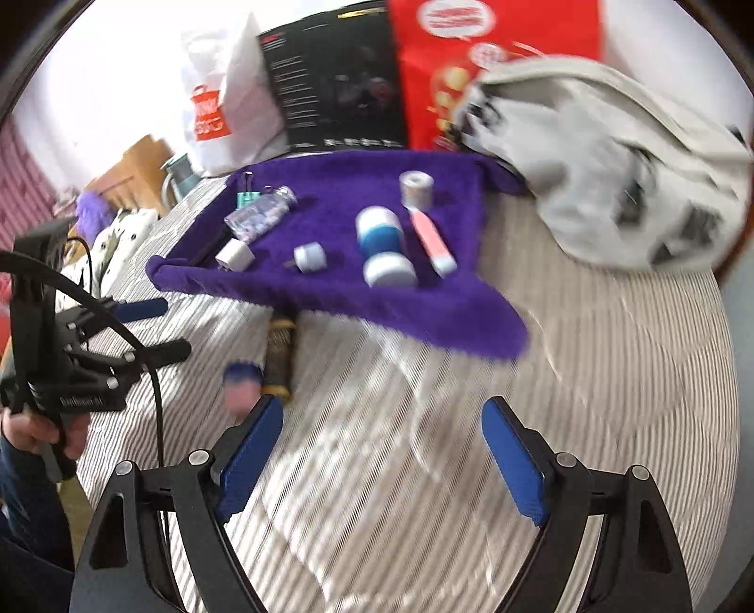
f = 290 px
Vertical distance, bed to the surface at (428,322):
2.3 cm.
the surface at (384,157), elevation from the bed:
3.3 cm.
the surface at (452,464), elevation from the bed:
0.0 cm.
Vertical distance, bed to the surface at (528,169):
6.9 cm.
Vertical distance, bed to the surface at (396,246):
3.5 cm.
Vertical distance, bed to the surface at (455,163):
3.3 cm.
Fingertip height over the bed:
5.6 cm.
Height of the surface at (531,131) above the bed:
10.0 cm.
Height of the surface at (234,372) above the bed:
2.0 cm.
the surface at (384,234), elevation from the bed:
3.9 cm.
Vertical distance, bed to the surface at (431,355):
0.0 cm.
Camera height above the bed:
18.4 cm.
